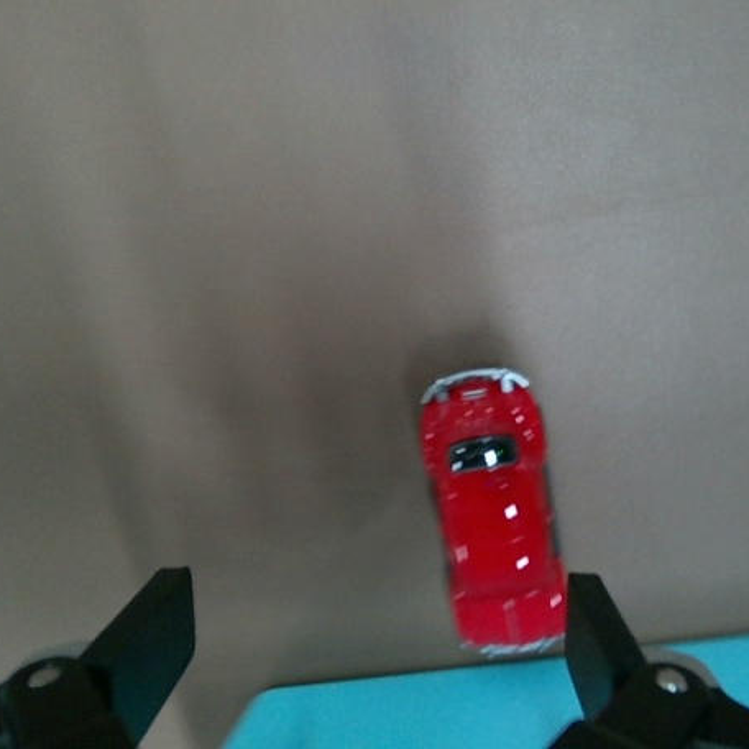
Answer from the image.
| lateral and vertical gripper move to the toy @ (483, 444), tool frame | right by 0.030 m / up by 0.025 m |
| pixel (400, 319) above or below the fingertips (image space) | above |
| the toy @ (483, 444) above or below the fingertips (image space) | above |
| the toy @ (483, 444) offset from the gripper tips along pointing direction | 0.052 m |
